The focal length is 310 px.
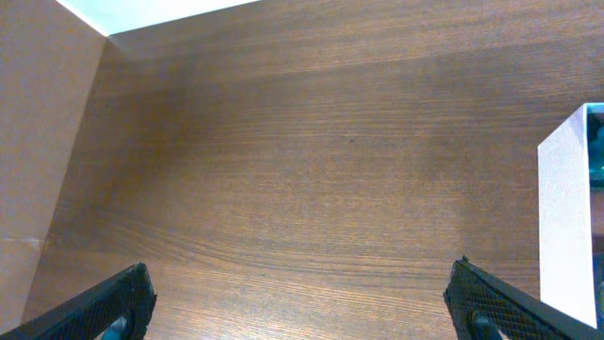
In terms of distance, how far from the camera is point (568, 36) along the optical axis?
0.33 meters

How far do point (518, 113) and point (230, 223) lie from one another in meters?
0.36

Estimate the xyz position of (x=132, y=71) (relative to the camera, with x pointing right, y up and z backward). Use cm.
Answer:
(-32.0, 18.7, -57.2)

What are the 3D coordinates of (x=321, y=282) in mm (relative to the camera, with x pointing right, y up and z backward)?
(21, -126, -346)

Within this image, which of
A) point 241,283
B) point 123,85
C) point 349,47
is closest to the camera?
point 241,283

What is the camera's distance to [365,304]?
1.062 feet

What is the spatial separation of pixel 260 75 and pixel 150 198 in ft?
0.83

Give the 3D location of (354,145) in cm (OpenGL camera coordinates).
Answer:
(6.3, 3.1, -37.8)

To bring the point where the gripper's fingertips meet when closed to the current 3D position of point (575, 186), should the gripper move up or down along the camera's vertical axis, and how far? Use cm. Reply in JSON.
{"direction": "up", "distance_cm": 2.2}

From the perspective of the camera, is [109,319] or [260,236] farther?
[260,236]

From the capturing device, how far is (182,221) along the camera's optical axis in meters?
0.44

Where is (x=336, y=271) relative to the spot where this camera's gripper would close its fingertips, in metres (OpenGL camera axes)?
(0.039, -0.079, -0.249)

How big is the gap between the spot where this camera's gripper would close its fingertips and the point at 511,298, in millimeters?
55

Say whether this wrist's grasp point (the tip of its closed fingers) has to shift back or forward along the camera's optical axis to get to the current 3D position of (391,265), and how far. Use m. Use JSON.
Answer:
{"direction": "forward", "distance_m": 0.231}

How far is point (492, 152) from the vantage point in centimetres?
32.2

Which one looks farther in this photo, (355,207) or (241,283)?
(241,283)

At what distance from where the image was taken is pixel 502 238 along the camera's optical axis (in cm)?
29.7

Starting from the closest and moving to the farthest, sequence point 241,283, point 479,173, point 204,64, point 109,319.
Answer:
point 109,319
point 479,173
point 241,283
point 204,64

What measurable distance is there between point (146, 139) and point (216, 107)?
0.14 meters

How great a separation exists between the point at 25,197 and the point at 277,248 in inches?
17.67

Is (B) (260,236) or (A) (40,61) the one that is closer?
(B) (260,236)

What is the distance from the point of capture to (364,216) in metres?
0.35

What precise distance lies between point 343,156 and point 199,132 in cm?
23.2

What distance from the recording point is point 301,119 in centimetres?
41.5

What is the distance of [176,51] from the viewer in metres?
0.55

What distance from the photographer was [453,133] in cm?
34.1

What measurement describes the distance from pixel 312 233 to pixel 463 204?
168mm
